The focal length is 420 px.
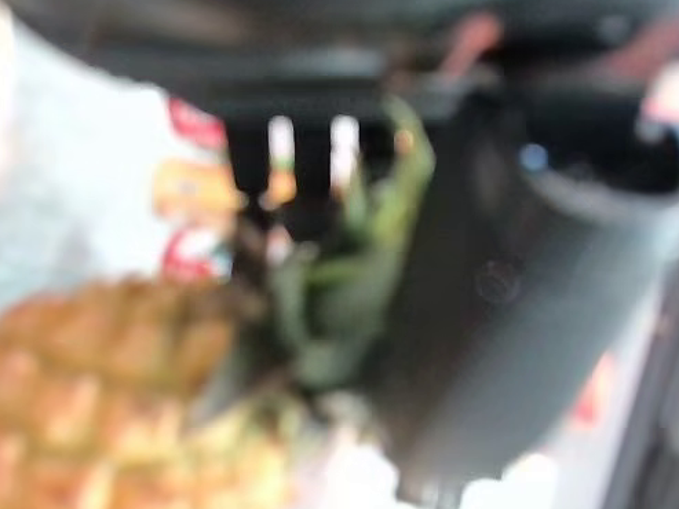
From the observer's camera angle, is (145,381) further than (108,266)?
No

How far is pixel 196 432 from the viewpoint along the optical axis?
9.8 cm

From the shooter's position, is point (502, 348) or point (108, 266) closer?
point (502, 348)

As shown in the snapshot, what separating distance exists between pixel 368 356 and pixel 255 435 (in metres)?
0.037

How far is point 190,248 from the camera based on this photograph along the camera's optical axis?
0.316m

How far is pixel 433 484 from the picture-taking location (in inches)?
3.21

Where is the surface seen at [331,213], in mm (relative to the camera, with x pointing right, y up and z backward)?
(-2, 11, -116)

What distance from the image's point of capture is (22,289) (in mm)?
235

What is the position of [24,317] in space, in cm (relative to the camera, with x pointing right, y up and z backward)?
(-8.2, -1.6, -11.0)

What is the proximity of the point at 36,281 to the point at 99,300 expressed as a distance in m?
0.170

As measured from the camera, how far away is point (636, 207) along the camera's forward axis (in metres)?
0.041

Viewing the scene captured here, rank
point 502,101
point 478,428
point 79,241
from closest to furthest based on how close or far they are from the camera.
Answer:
1. point 502,101
2. point 478,428
3. point 79,241

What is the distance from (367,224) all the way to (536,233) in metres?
0.056

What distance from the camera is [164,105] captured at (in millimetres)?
307

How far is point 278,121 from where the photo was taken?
78mm

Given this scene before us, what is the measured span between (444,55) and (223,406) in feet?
0.263

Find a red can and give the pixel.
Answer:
(193, 255)

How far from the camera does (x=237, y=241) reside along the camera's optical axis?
0.120 m
